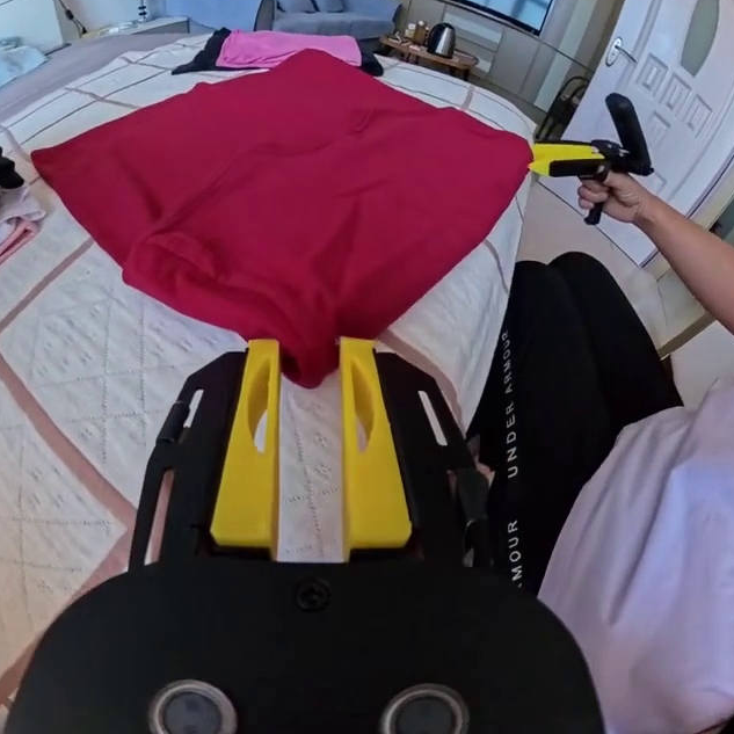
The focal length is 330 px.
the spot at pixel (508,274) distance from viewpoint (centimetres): 38.4
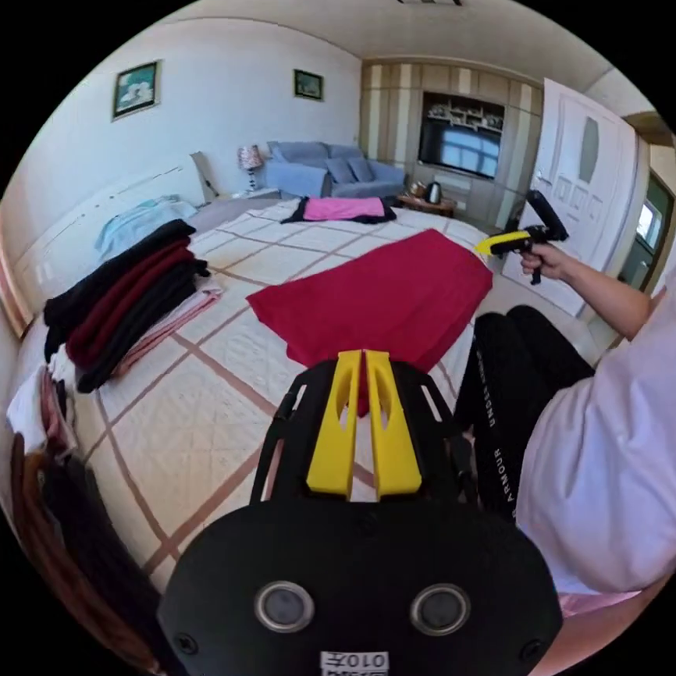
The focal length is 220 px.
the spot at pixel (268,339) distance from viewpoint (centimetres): 31.3
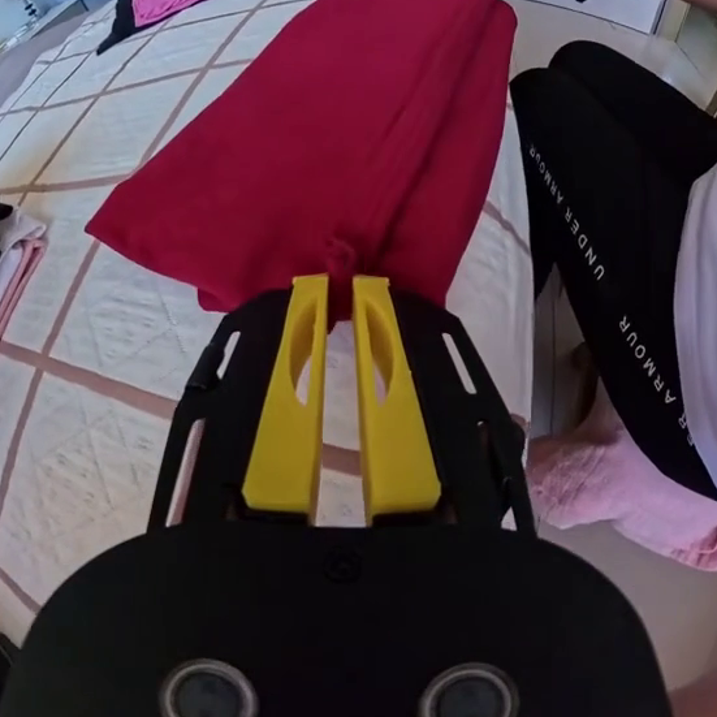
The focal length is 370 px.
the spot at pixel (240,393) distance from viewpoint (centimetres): 8.3
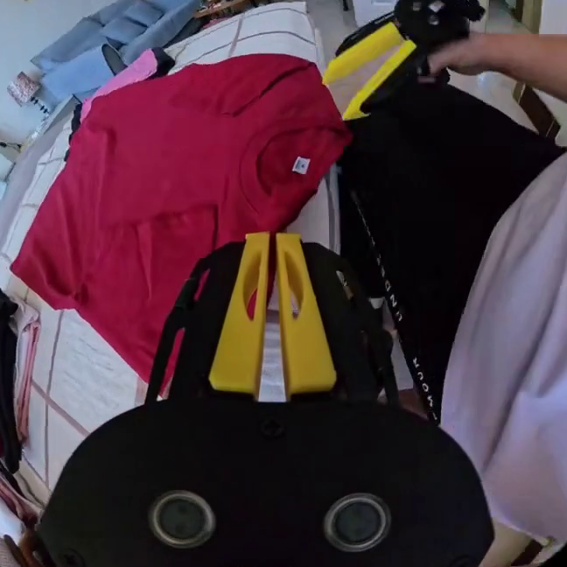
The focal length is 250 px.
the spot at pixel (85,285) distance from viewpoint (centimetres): 24.5
